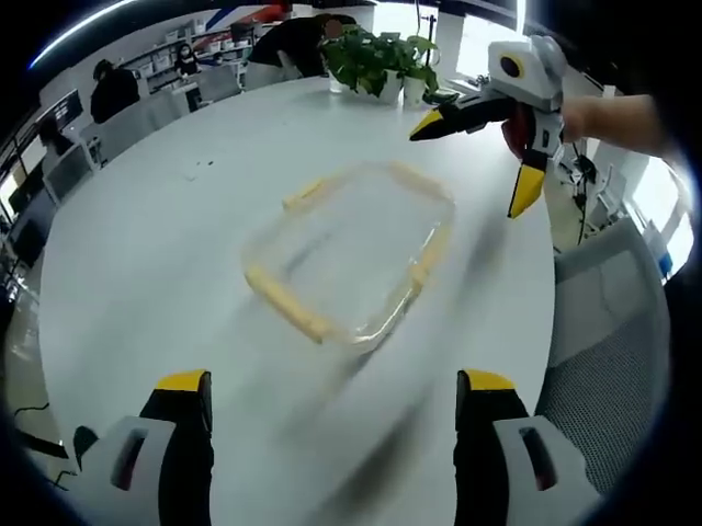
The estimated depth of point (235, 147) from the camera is 39.3 cm.
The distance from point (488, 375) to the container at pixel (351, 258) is 17.5 cm.
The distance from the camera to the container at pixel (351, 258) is 23.8 cm.
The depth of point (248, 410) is 14.6 cm.
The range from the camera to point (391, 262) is 23.8 cm.
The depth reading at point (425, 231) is 26.9 cm.
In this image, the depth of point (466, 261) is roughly 24.6 cm.
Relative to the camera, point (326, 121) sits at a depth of 47.7 cm.
